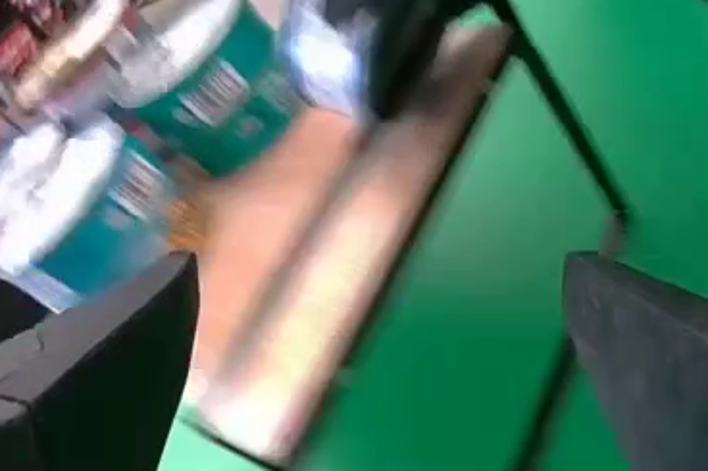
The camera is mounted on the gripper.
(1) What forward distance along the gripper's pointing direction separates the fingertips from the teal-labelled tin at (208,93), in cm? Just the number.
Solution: 20.4
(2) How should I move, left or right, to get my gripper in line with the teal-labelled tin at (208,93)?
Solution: left
